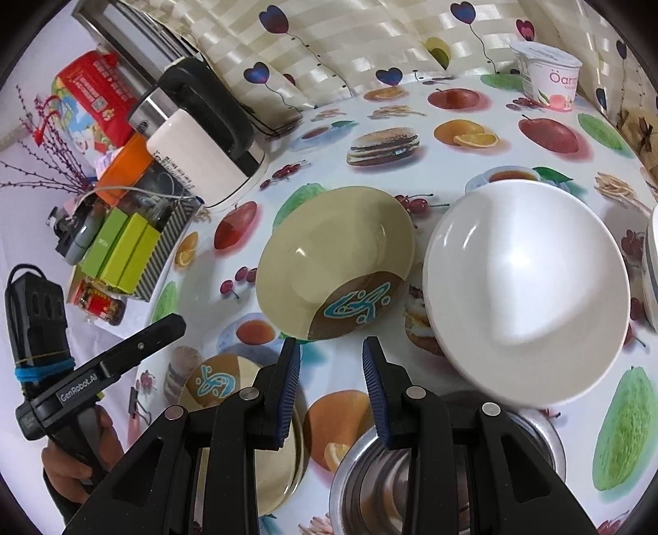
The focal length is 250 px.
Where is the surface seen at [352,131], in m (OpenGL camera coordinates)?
(0.035, 0.220, -0.329)

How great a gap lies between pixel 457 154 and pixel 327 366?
0.246m

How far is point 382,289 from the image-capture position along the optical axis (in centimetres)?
17.5

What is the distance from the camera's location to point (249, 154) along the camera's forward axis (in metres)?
0.343

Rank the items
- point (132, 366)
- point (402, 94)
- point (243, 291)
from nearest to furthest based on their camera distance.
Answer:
point (132, 366) → point (243, 291) → point (402, 94)

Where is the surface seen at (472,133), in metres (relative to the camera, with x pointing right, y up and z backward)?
(0.169, 0.172, -0.225)

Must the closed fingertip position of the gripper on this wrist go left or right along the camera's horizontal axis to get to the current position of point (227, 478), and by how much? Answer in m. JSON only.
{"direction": "left", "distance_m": 0.026}

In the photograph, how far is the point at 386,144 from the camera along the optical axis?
0.277 m

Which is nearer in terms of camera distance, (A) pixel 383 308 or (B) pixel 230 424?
(B) pixel 230 424

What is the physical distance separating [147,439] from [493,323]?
0.592 ft

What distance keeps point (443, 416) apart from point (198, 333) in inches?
11.19

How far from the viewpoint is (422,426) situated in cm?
6.1

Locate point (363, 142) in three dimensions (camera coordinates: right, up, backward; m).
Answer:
(0.047, 0.183, -0.300)

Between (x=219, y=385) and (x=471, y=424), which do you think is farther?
(x=219, y=385)

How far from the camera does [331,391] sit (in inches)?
6.83

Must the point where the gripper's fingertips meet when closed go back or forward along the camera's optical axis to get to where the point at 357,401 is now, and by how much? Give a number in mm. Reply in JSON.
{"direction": "forward", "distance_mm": 32}

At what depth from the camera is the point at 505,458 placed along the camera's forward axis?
4.6 cm

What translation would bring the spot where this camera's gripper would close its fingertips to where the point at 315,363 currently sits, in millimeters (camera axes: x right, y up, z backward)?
(-12, -29, -61)

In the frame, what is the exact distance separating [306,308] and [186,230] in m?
0.396

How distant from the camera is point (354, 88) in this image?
38.1 centimetres

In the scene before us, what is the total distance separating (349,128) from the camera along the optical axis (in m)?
0.337

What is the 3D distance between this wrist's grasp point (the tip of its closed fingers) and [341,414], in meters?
0.068

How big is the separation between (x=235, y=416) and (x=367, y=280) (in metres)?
0.144

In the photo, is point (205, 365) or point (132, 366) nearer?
point (132, 366)

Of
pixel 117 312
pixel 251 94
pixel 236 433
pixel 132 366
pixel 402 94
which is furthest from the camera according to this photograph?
pixel 117 312

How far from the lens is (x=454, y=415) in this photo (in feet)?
0.221

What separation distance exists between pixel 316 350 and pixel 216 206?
0.309 m
